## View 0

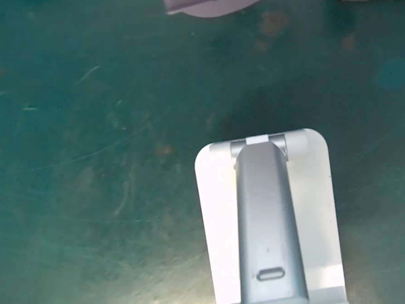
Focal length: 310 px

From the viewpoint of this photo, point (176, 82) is 17.5cm away.
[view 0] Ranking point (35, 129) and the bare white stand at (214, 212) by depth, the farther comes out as point (35, 129).
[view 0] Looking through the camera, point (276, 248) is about 9.7cm away.
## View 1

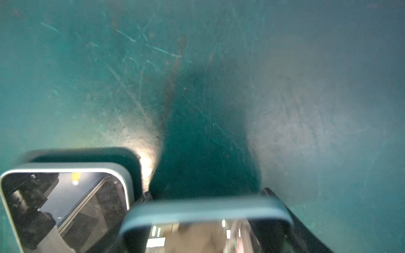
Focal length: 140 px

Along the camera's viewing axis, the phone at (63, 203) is 8.8cm out.
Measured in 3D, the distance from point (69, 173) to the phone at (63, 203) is 2.1cm.
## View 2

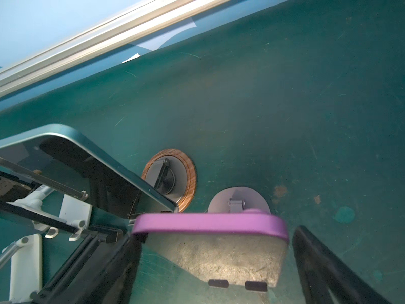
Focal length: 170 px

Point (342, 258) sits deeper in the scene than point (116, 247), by 9.4cm.
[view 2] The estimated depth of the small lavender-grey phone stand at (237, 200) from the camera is 22.1cm.
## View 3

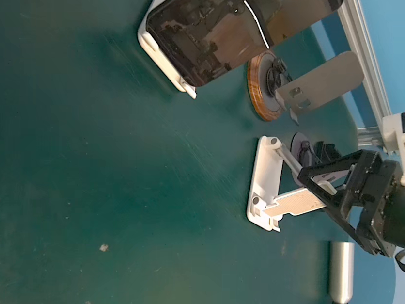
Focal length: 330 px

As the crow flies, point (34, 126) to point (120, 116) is 6.4cm.
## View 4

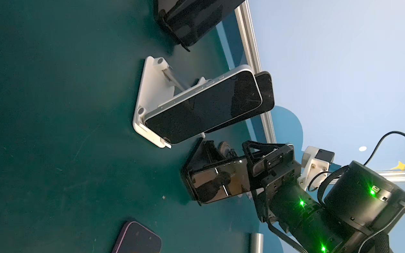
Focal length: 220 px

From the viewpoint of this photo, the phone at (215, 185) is 36.5cm away.
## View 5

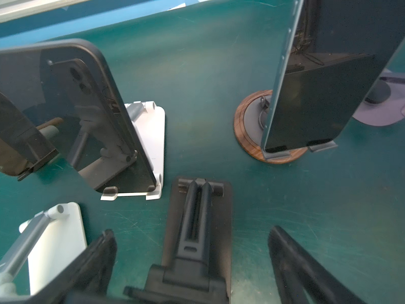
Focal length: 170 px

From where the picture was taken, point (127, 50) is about 27.7cm away.
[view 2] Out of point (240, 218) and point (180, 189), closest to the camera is point (240, 218).
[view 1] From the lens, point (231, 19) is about 7.7cm away.
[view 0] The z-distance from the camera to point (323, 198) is 13.7cm.
